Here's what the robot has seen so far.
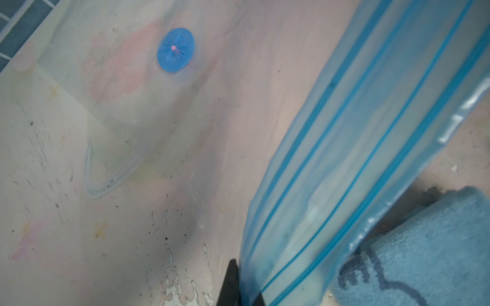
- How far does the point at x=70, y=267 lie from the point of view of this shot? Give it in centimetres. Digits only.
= 22.5
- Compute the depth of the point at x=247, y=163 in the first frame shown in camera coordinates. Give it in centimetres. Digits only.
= 18.9
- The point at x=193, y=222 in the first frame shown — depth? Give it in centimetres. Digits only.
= 19.6
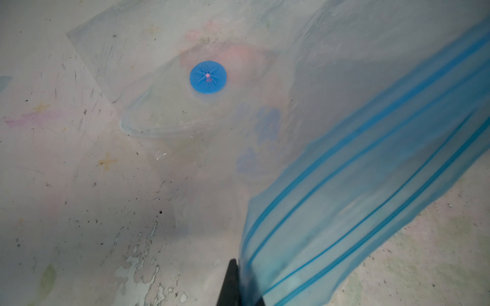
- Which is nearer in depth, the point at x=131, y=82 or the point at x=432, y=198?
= point at x=432, y=198
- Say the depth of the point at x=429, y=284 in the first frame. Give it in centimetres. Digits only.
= 12.5
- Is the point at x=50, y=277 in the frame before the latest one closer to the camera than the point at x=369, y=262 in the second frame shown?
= nope
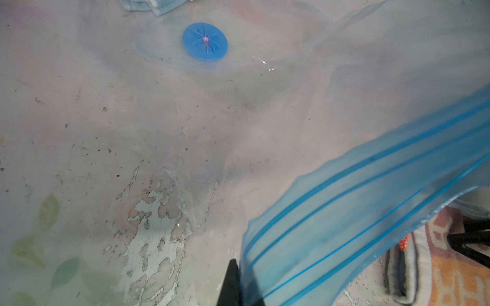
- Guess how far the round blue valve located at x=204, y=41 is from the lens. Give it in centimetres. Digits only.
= 21.4
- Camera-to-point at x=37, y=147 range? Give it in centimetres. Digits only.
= 16.2
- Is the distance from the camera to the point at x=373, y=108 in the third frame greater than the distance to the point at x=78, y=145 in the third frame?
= yep
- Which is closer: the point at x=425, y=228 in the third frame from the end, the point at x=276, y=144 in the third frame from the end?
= point at x=425, y=228 in the third frame from the end
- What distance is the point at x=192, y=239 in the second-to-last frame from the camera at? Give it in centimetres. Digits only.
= 19.6
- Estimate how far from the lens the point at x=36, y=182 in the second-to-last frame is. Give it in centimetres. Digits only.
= 21.1
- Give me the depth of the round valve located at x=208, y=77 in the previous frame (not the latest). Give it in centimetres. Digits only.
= 25.3
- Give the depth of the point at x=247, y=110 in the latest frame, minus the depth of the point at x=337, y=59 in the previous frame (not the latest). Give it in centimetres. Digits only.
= -5.1
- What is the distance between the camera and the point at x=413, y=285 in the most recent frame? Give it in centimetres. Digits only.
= 18.8
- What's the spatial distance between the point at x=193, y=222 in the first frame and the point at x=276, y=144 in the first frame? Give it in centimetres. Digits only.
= 12.4
